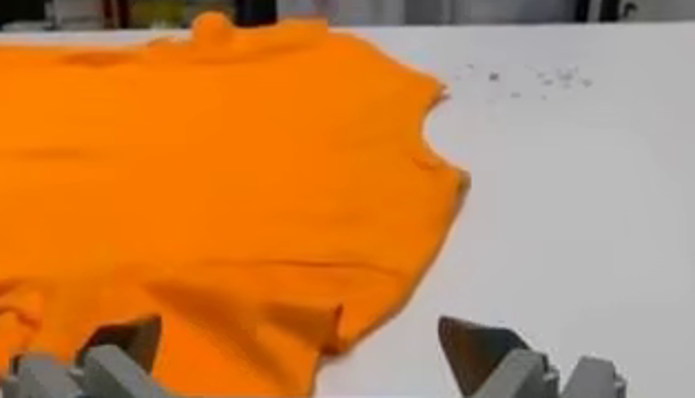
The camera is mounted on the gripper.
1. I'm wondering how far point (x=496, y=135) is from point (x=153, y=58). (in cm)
approximately 32.0 cm
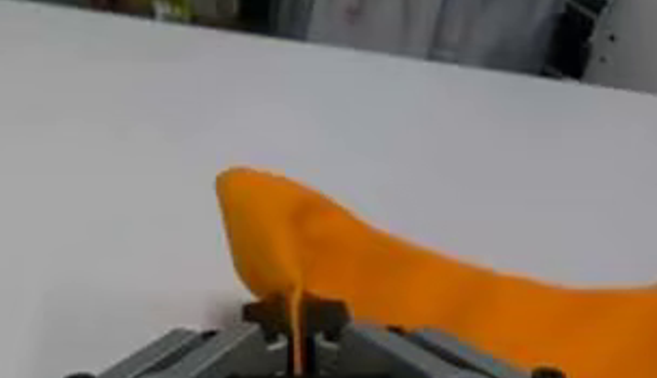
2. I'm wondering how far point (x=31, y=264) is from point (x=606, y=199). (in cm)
approximately 35.8 cm
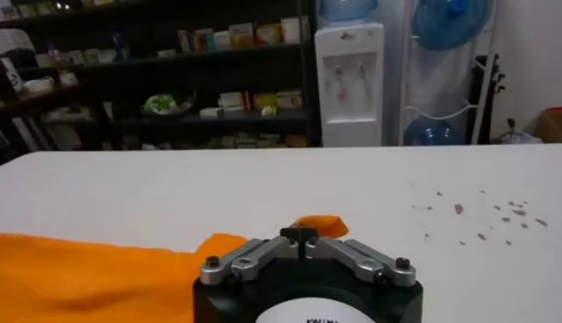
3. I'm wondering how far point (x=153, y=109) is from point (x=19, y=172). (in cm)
approximately 131.0 cm
